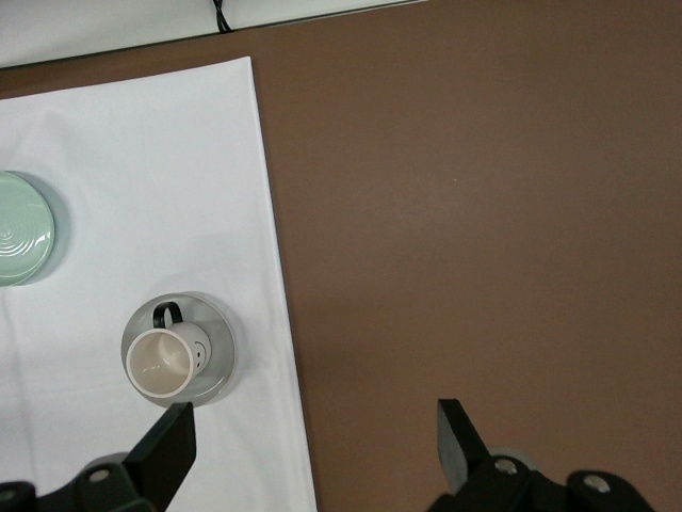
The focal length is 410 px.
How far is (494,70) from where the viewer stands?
0.62 metres

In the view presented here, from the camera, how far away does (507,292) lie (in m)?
0.63

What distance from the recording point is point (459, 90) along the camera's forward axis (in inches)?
24.60

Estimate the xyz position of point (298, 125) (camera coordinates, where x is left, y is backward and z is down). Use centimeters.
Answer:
(7.0, -64.2, -20.6)

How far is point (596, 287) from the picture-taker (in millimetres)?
620

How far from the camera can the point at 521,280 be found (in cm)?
62.7

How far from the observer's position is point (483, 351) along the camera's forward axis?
24.93 inches

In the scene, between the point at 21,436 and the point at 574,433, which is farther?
the point at 21,436

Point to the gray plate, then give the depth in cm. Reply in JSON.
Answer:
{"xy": [220, 339], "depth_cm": 64.5}

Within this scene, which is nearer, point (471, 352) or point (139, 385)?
point (139, 385)

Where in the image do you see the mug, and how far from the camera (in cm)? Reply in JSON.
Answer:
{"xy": [160, 362], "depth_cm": 64.1}

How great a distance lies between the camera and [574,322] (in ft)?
2.05

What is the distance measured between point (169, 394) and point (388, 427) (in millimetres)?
331

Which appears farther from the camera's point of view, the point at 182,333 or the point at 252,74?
the point at 252,74

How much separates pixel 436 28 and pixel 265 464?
28.82 inches

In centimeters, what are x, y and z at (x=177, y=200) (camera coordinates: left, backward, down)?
(26.5, -65.6, -9.2)

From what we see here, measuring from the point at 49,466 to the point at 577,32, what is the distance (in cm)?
108.5

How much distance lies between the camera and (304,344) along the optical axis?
65.0 centimetres

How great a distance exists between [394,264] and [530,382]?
27.6 cm
